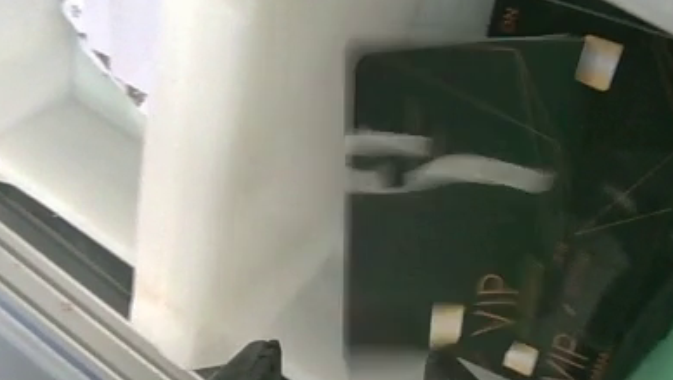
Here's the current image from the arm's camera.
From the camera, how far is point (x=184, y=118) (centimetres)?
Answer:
15.8 cm.
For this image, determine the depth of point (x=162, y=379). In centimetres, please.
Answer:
36.5 cm.
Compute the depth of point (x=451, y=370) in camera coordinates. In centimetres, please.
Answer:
12.6 cm.
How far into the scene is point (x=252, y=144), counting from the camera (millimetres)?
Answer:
166 mm.
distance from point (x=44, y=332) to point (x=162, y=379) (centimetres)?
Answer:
8.7 cm.
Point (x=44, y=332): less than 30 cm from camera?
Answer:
No.
